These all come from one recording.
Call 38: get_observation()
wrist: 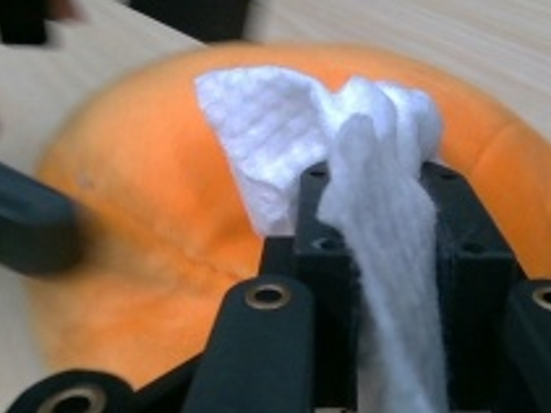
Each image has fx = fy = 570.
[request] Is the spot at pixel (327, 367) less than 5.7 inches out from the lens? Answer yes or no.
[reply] Yes.
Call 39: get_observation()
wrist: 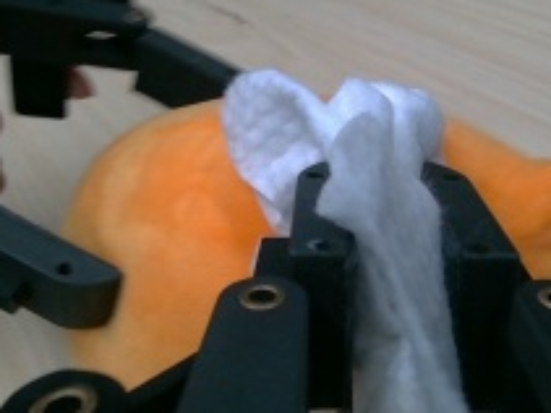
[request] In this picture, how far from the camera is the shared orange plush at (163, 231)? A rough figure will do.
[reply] 4 inches.
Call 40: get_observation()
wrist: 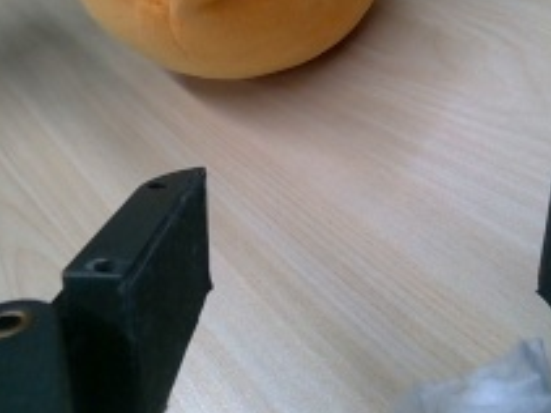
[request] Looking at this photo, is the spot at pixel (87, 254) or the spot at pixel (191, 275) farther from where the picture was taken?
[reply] The spot at pixel (191, 275).
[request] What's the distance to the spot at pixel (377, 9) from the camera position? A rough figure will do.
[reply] 10 inches.
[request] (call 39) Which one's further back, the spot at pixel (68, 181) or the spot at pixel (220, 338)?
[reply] The spot at pixel (68, 181).
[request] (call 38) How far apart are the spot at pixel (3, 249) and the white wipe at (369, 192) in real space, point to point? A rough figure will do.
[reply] 2 inches.
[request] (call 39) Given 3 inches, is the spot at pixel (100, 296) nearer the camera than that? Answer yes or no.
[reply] No.
